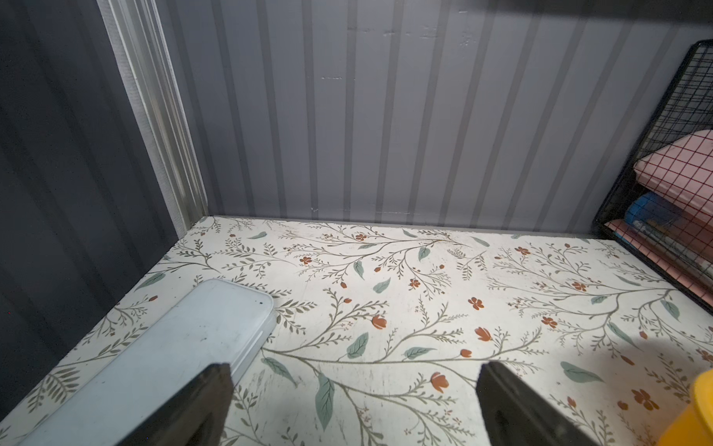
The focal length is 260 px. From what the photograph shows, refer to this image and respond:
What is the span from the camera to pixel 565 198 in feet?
1.452

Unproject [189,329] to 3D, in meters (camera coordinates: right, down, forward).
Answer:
(-0.142, 0.085, 0.218)

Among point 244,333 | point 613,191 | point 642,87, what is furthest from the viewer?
point 613,191

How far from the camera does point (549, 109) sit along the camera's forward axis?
0.374 m

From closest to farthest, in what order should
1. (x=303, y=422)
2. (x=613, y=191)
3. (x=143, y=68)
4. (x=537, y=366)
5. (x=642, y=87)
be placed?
(x=303, y=422)
(x=537, y=366)
(x=143, y=68)
(x=642, y=87)
(x=613, y=191)

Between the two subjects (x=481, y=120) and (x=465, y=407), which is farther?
(x=481, y=120)

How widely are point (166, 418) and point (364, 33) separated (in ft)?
1.275

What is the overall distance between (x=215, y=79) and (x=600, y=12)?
0.492m

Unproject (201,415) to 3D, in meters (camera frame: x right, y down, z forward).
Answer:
(-0.046, 0.054, 0.076)

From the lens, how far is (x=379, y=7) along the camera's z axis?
0.324 m

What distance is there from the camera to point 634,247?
1.290ft

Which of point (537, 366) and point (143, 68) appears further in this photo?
point (143, 68)

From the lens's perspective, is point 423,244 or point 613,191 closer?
point 423,244

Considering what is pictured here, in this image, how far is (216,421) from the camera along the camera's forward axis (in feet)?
0.278

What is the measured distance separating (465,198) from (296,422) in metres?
0.382

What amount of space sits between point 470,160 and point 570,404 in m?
0.301

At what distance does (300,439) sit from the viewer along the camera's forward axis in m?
0.186

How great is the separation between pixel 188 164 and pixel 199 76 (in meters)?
0.126

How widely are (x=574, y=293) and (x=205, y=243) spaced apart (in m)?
0.480

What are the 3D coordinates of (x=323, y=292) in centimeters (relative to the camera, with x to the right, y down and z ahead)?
(-3.9, 7.6, 30.1)

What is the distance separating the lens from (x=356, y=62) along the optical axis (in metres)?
0.353

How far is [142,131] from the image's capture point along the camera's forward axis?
1.180ft

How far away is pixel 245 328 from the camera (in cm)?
22.4
